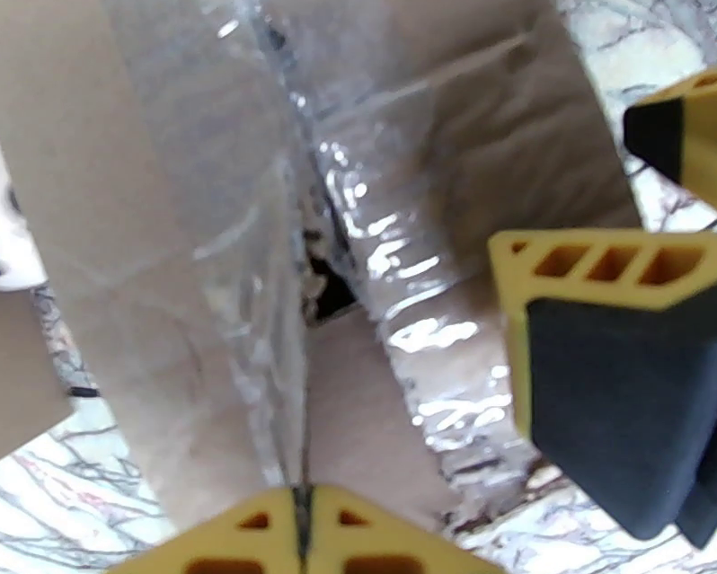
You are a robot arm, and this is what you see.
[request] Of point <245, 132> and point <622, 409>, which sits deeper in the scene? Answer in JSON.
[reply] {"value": "point <245, 132>"}
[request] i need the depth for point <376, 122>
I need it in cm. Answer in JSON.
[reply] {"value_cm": 11.7}
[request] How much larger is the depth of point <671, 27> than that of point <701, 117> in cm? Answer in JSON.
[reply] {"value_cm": 13.5}
